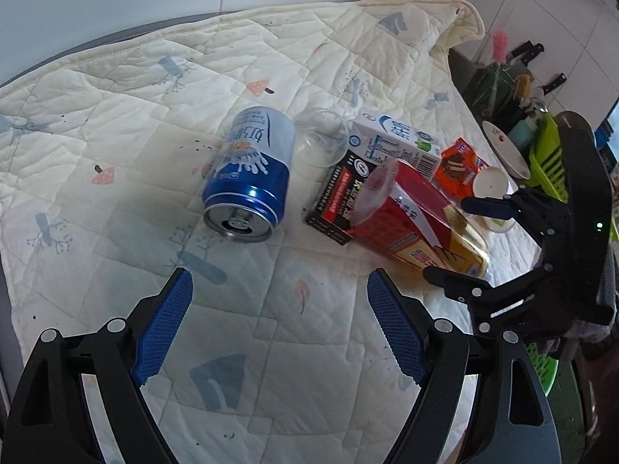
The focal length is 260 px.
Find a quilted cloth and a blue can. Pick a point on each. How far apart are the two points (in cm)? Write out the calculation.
Quilted cloth: pixel (281, 379), depth ≈ 16.2 cm
Blue can: pixel (246, 190), depth ≈ 17.9 cm
Difference across the image ≈ 14.0 cm
Depth difference = 17.9 − 16.2 = 1.7 cm
Straight-line distance = √(difference across the image² + depth difference²) = √(14.0² + 1.7²) = 14.1 cm
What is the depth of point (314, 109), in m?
0.334
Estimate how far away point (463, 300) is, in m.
0.139
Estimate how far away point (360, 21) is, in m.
0.328
